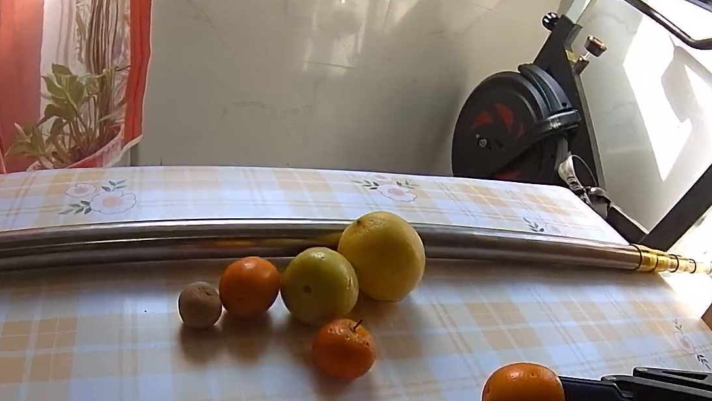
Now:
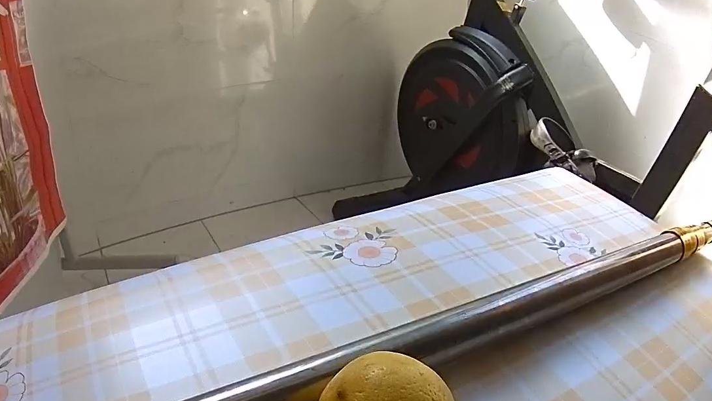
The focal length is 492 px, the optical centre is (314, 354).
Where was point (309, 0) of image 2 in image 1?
[405, 6]
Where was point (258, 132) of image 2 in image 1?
[328, 109]
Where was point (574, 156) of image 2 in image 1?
[590, 192]
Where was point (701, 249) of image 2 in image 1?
[662, 273]
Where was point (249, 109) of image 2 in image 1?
[325, 86]
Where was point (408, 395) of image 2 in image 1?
[397, 235]
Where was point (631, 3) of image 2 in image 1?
[686, 82]
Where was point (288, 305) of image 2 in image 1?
[332, 203]
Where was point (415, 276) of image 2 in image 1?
[424, 213]
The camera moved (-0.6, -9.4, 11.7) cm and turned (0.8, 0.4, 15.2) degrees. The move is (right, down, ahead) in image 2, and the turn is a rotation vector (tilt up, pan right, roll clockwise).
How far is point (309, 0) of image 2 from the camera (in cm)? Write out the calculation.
Match in image 1: (405, 6)
Lens distortion: too large to triangulate
Depth by eye: about 104.0 cm
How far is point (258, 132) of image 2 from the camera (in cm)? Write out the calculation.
Match in image 1: (328, 109)
Lens distortion: too large to triangulate
Depth by eye: about 122.3 cm
